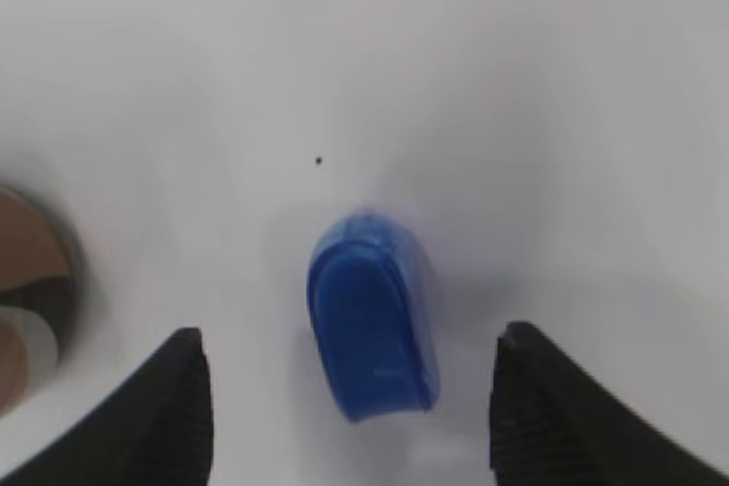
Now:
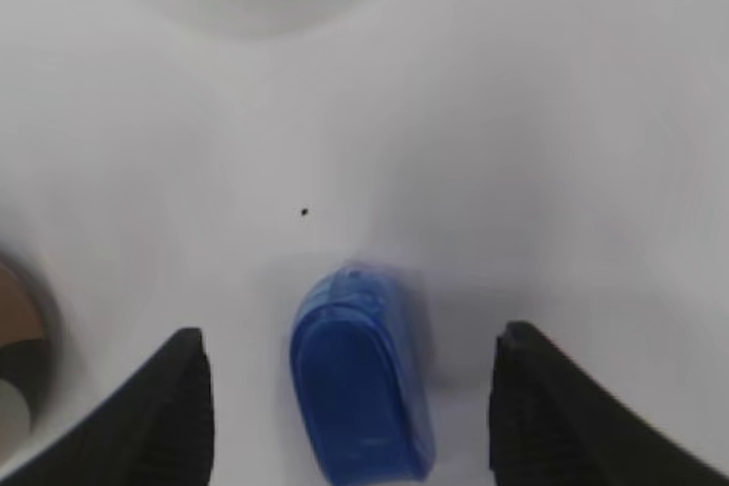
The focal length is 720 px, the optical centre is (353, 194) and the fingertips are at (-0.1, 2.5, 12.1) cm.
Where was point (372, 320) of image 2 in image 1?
[386, 258]
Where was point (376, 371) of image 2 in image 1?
[389, 307]
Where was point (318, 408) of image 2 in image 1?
[334, 339]
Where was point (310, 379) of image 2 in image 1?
[326, 311]
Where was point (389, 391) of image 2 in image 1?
[401, 325]
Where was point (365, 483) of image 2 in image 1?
[376, 413]
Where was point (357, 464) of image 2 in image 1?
[368, 394]
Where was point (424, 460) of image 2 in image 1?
[431, 392]
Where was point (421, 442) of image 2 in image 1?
[429, 375]
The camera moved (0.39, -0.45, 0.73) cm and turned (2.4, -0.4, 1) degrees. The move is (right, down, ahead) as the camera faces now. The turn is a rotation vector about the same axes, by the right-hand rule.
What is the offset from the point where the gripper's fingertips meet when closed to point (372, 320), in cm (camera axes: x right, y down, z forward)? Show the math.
In image 1: (386, 258)
Lens distortion: small
With the camera's turn undone = (386, 258) rotated by (-2.4, 0.4, -1) degrees = (393, 288)
Disparity in y = 288 − 320 = -32 px
Pixels from centre = 288 − 194 = 94 px
Depth = (focal length × move down − pixels from centre × move ahead) ÷ disparity = (720 × (-0.45) − 94 × 0.73) ÷ (-32) = (-324 − 68.62) ÷ (-32) = -392.62 ÷ (-32) = 12.3 cm
Right of the camera = (x − centre x) × depth ÷ focal length = (372 − 353) × 12.3 ÷ 720 = 0.3 cm
Down from the camera = (y − centre y) × depth ÷ focal length = (320 − 194) × 12.3 ÷ 720 = 2.2 cm
From the fingertips = (right, down, depth) − fingertips = (0.3, 2.2, 12.3) − (-0.1, 2.5, 12.1) = (0.4, -0.3, 0.2) cm
Between the fingers? yes
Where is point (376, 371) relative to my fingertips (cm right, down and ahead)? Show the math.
In image 1: (389, 307)
Lens distortion: small
With the camera's turn undone = (389, 307) rotated by (-2.4, 0.4, -1) degrees = (397, 337)
Disparity in y = 337 − 371 = -34 px
Pixels from centre = 337 − 194 = 143 px
Depth = (focal length × move down − pixels from centre × move ahead) ÷ disparity = (720 × (-0.45) − 143 × 0.73) ÷ (-34) = (-324 − 104.39) ÷ (-34) = -428.39 ÷ (-34) = 12.6 cm
Right of the camera = (x − centre x) × depth ÷ focal length = (376 − 353) × 12.6 ÷ 720 = 0.4 cm
Down from the camera = (y − centre y) × depth ÷ focal length = (371 − 194) × 12.6 ÷ 720 = 3.1 cm
From the fingertips = (right, down, depth) − fingertips = (0.4, 3.1, 12.6) − (-0.1, 2.5, 12.1) = (0.5, 0.6, 0.5) cm
Between the fingers? yes
